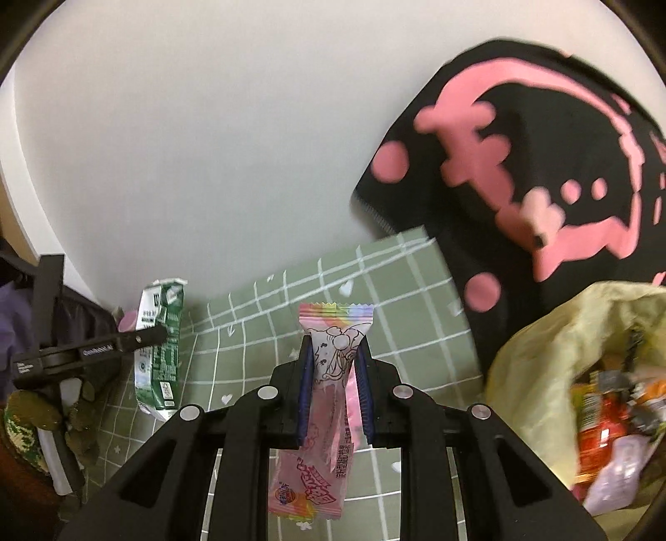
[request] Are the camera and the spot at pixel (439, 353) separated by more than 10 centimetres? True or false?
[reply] True
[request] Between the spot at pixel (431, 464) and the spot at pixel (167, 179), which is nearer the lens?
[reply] The spot at pixel (431, 464)
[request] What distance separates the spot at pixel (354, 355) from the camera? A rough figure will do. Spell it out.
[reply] Eleven centimetres
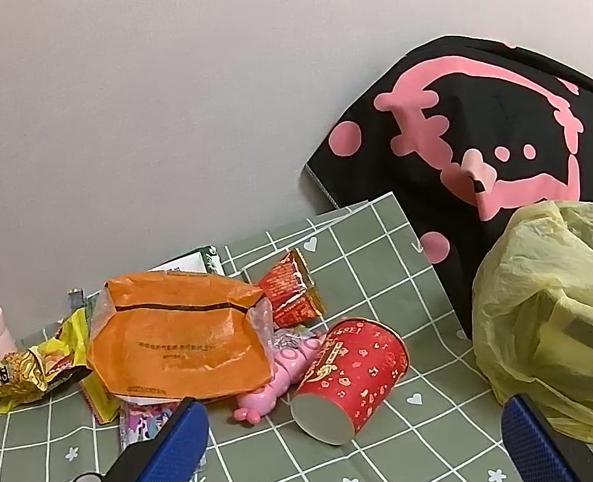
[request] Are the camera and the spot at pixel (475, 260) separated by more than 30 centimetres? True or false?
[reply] True
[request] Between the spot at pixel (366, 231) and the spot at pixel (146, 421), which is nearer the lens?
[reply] The spot at pixel (146, 421)
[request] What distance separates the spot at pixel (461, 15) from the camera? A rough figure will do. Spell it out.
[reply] Forty-seven centimetres
